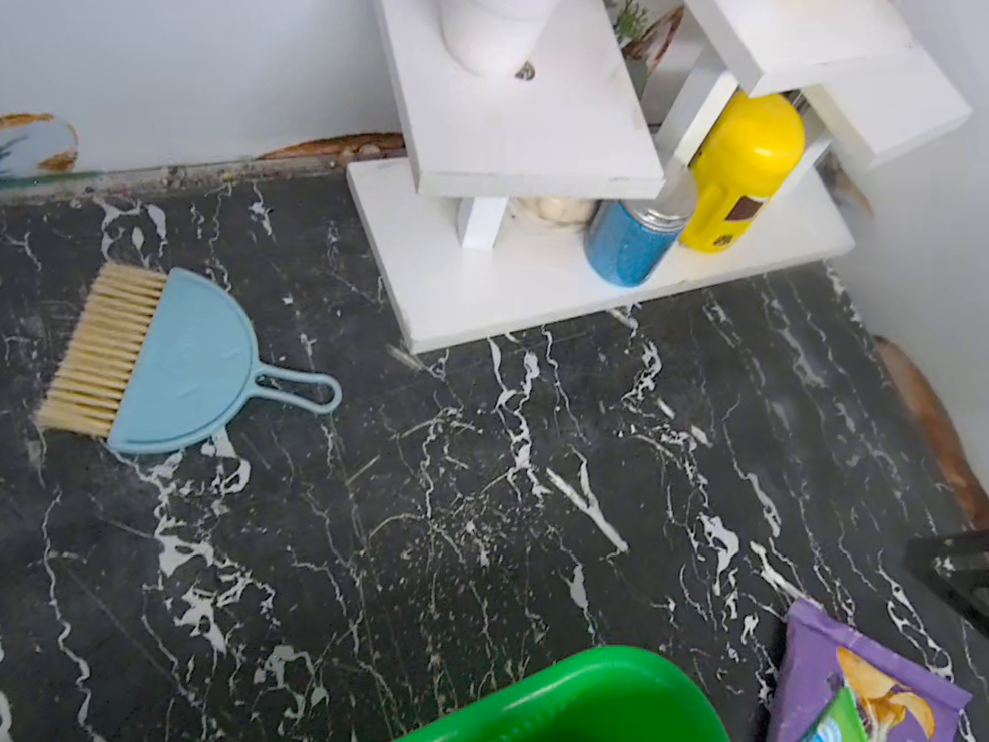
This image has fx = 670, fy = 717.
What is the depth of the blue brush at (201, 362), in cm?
42.4
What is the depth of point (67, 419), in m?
0.390
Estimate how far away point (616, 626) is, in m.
0.467
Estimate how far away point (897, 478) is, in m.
0.606
